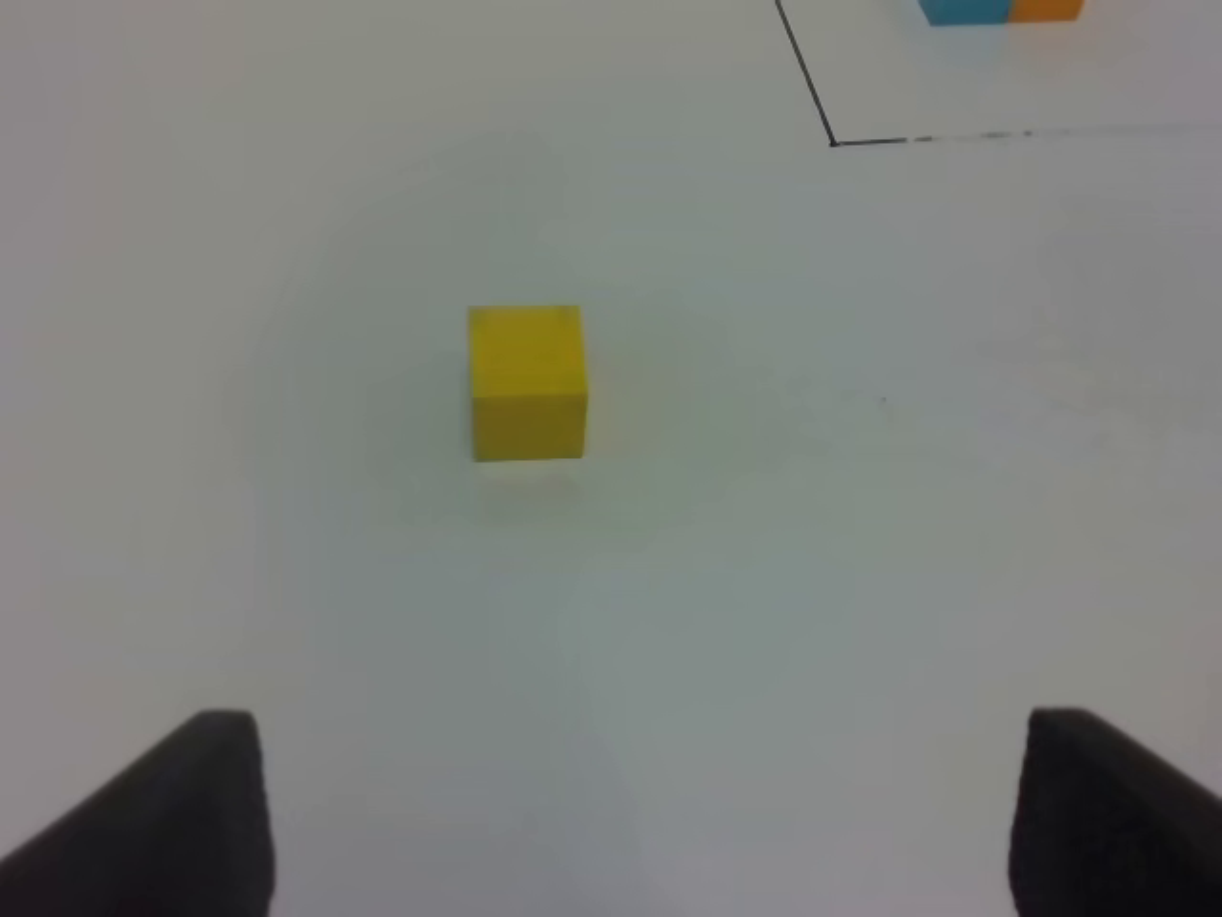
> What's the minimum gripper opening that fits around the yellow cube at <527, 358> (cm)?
3.7 cm
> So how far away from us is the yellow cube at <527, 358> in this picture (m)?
0.385 m
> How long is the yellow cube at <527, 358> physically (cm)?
5.3 cm
